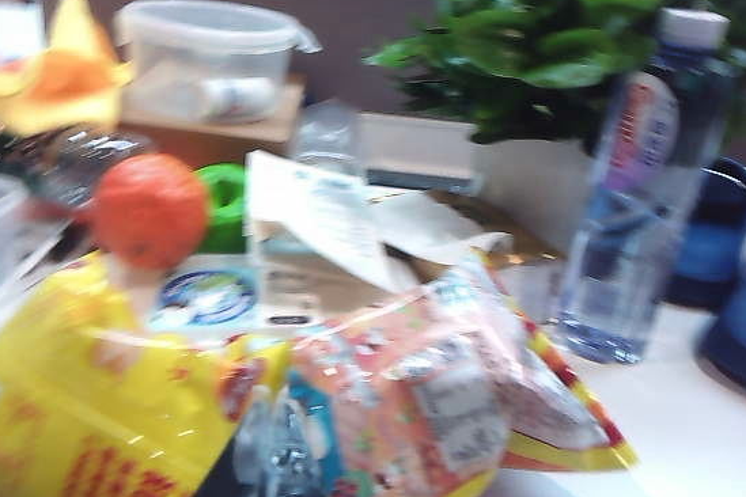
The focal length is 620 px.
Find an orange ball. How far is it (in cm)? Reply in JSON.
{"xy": [150, 203], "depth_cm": 38.7}
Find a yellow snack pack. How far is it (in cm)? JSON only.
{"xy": [78, 405], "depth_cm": 25.2}
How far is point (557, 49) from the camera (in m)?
0.379
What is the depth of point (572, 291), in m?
0.426
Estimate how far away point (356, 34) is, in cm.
73.7
